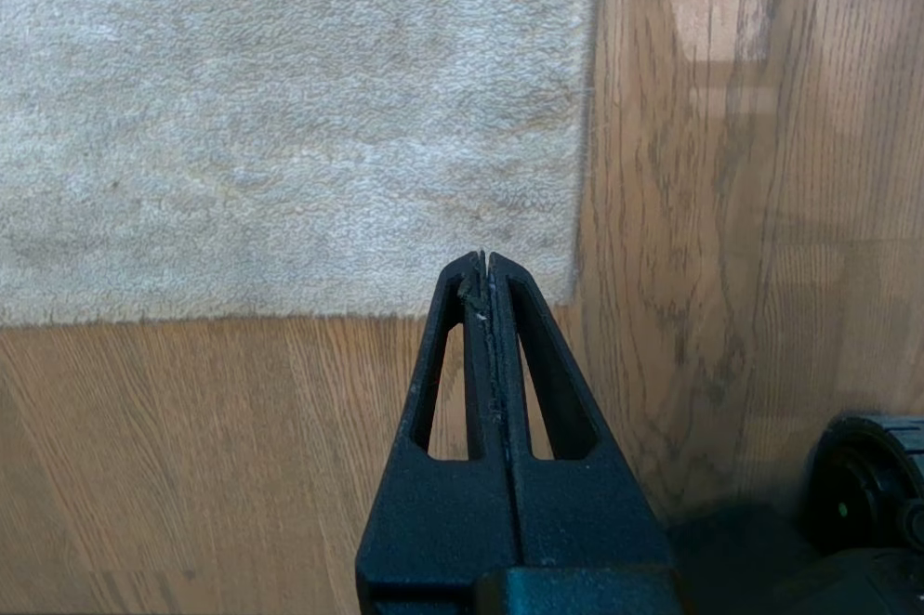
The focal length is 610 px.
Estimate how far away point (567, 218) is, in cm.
44.0
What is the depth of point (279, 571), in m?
0.611
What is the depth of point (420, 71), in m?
0.402
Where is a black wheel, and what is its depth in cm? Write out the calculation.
Pixel: (904, 486)
Endpoints: (905, 417), (910, 545)
Apparent size = √((910 − 905)² + (545 − 417)²) = 128 px
Physical size ≈ 9.1 cm
Distance from the camera = focal length × physical size / apparent size = 610 × 9.1 / 128 = 43.4 cm
